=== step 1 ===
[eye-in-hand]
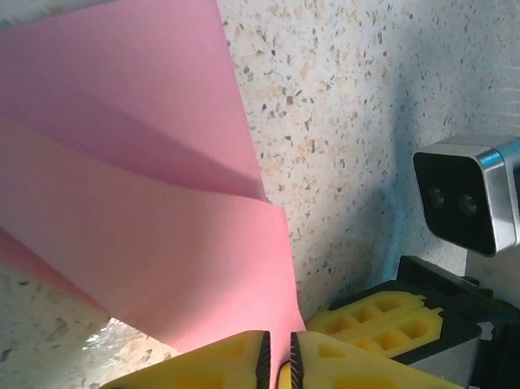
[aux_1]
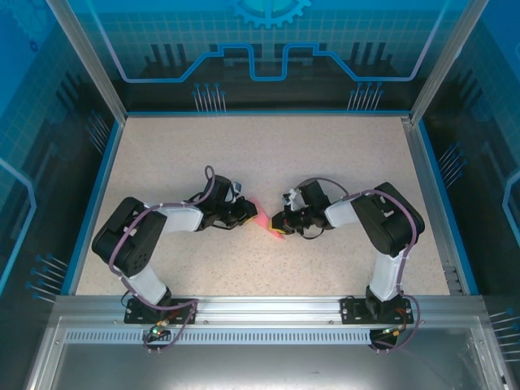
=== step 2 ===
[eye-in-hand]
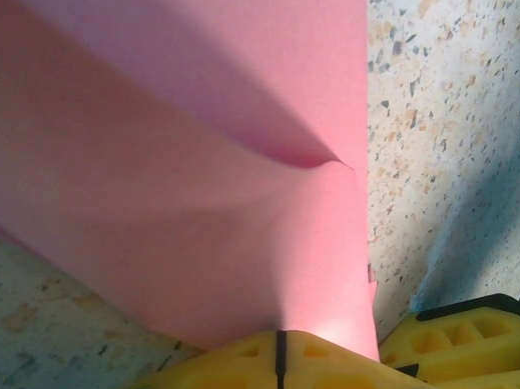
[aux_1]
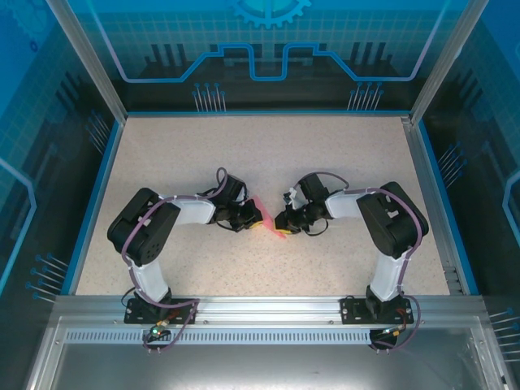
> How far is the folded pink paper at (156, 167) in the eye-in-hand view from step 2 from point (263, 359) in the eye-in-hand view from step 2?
Approx. 1.7 inches.
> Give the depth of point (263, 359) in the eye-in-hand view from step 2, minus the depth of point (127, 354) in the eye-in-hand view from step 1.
-1.0 inches.
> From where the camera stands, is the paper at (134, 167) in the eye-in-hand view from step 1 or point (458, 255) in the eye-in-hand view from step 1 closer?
The paper at (134, 167) in the eye-in-hand view from step 1.
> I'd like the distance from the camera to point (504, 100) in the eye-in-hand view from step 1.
Approx. 12.6 inches.
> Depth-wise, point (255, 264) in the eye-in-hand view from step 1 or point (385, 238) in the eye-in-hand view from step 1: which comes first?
Point (255, 264) in the eye-in-hand view from step 1.
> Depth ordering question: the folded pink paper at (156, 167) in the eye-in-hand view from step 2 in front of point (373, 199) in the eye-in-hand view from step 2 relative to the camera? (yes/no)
Yes.
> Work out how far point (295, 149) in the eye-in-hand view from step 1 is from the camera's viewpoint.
Approx. 5.1 inches.
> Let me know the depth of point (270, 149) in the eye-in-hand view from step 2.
Approx. 2.6 inches.
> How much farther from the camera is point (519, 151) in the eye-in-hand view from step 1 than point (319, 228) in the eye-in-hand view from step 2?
2.0 inches.
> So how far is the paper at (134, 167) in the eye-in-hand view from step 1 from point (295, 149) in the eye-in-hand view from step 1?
Approx. 2.3 inches.
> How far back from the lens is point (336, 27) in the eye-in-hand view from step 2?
Approx. 2.6 inches.
